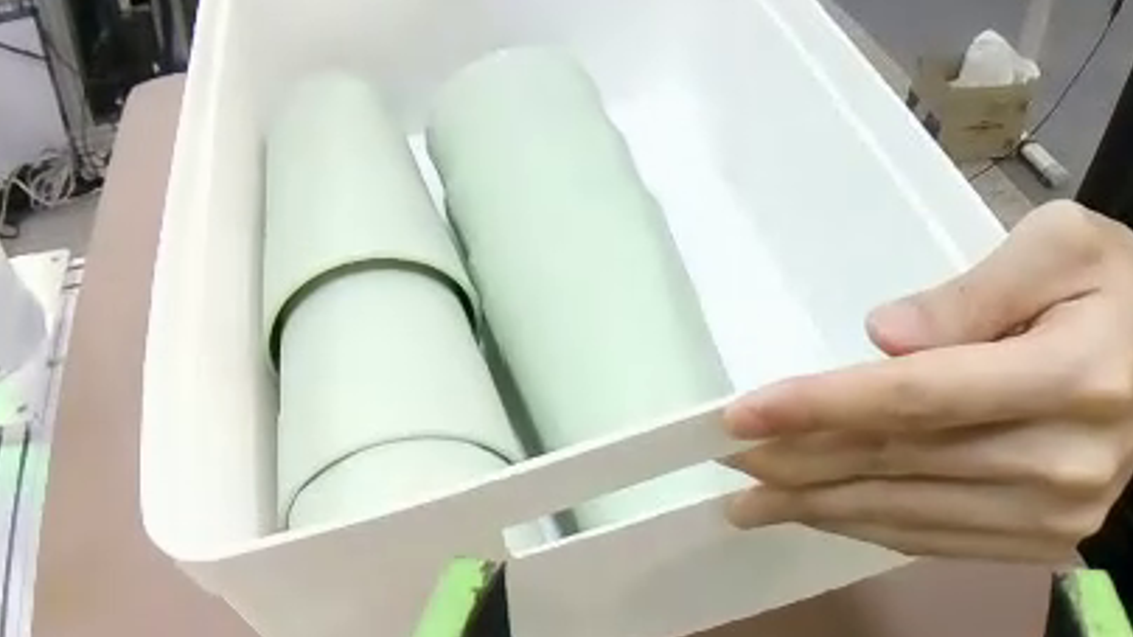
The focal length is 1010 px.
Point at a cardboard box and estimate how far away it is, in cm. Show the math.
Pixel: (977, 122)
Edges: (912, 89), (1022, 133)
Size in pixels = √((1022 − 912)² + (133 − 89)²) = 118 px
Actual size ≈ 32.0 cm
Distance = focal length × actual size ÷ size in pixels = 1010 × 32.0 ÷ 118 = 273.9 cm
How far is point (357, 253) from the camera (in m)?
0.35
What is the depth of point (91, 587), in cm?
49.1
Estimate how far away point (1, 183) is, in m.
2.10
